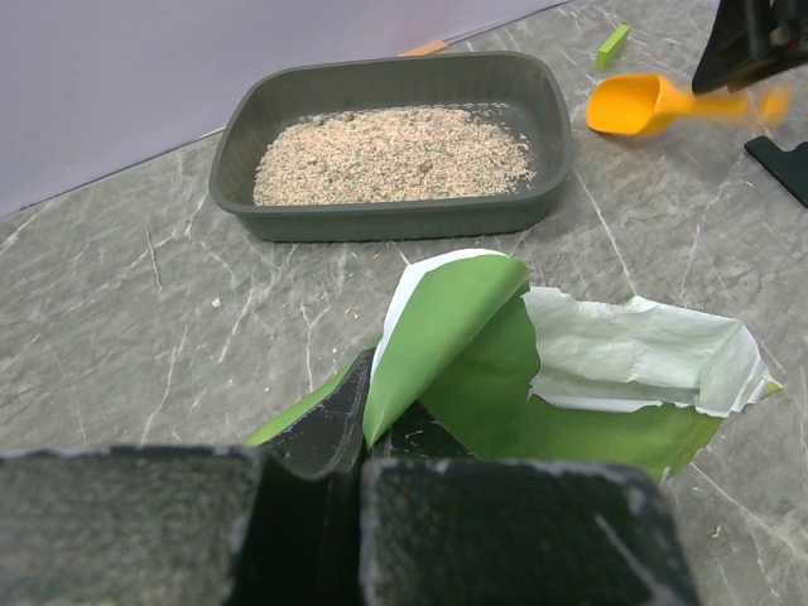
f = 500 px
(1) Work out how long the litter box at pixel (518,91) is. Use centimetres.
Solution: 35.5 centimetres
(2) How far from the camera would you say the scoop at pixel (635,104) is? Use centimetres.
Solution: 51.7 centimetres
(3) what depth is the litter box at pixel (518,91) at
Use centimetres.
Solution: 58.0 centimetres
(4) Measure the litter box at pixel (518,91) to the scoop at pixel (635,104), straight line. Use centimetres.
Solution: 13.3 centimetres
